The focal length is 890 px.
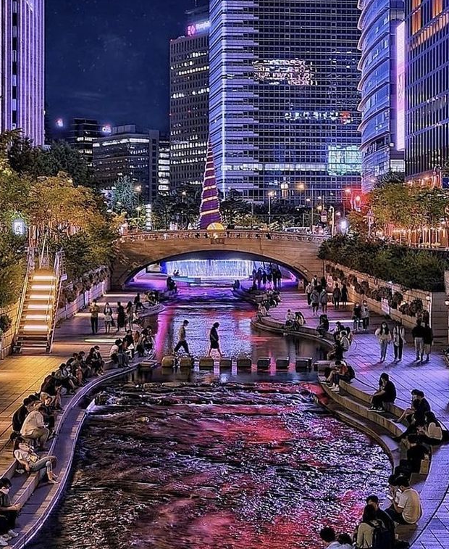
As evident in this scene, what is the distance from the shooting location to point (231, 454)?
23.6m

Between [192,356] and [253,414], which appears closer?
[253,414]

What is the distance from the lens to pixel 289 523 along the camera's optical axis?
1801 centimetres

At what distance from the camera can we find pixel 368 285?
2408 inches

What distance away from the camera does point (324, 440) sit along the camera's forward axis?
25.0m

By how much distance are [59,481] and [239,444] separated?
6073 millimetres

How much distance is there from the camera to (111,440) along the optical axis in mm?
25238

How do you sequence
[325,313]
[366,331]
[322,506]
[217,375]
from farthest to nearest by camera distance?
[325,313]
[366,331]
[217,375]
[322,506]

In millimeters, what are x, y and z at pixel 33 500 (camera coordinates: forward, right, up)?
(18694, -4000, -4722)

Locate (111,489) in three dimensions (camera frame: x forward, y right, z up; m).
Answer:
(20.57, -2.61, -4.94)

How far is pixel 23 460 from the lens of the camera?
19.4 m

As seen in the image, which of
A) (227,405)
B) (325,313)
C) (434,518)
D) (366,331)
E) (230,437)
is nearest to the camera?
(434,518)

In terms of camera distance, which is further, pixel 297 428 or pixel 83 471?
pixel 297 428

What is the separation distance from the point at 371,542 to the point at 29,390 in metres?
17.4

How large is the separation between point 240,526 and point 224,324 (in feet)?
135

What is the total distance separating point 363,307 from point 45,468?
31492 millimetres

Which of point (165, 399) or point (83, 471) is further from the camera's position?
point (165, 399)

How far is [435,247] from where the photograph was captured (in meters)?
67.1

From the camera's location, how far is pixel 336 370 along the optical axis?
3145 centimetres

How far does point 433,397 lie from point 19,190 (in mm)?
33027

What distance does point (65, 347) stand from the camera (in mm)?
41282

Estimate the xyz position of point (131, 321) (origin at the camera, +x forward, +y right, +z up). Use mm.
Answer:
(51904, -5411, -2738)

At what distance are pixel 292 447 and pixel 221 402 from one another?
6741 millimetres
